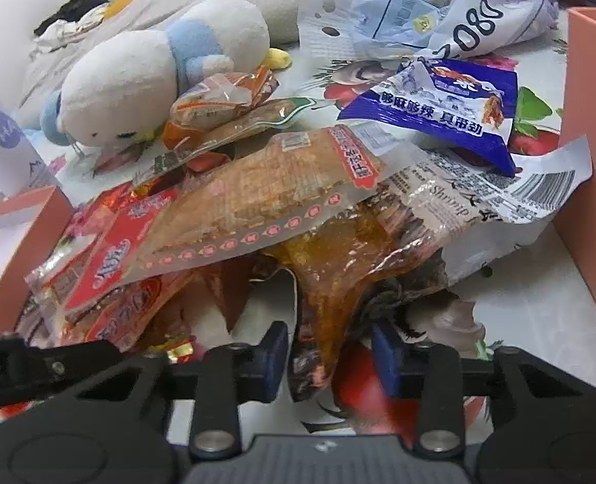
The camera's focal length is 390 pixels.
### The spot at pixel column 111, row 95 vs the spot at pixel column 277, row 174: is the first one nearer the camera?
no

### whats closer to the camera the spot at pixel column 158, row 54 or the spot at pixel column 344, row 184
the spot at pixel column 344, row 184

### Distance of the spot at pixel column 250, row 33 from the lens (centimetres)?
33.2 centimeters

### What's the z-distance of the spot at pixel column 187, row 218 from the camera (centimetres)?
17.2 centimeters

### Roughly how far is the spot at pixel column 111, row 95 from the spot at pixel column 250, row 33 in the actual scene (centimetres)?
14.4 centimeters

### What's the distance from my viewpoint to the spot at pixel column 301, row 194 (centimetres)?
15.9 centimeters

